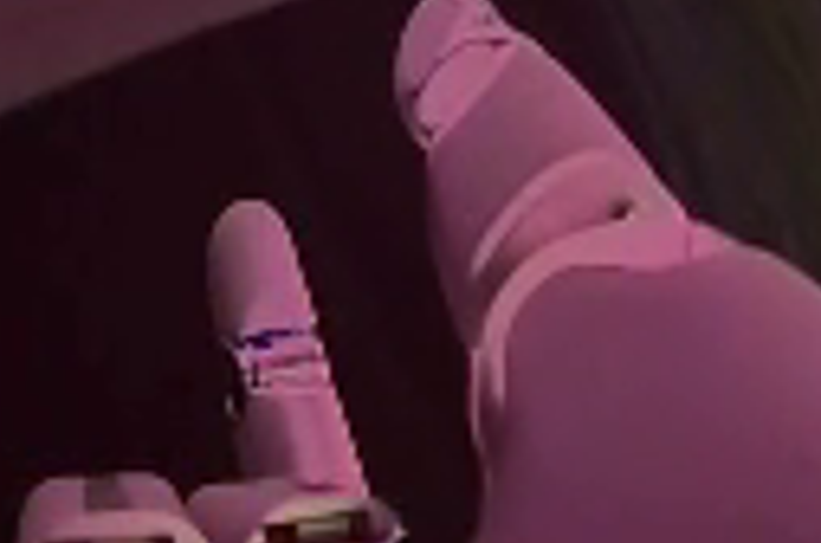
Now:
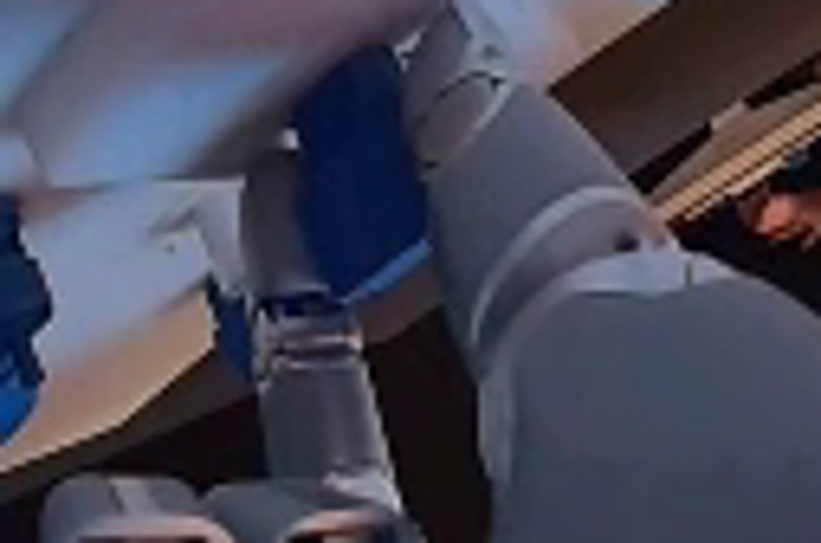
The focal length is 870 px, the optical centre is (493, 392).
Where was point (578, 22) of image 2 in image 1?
out of view
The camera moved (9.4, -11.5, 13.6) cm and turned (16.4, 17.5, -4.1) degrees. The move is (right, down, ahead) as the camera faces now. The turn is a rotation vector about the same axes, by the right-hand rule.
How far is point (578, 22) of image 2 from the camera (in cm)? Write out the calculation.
In image 1: out of view, so can't triangulate
Estimated depth ≈ 19.4 cm
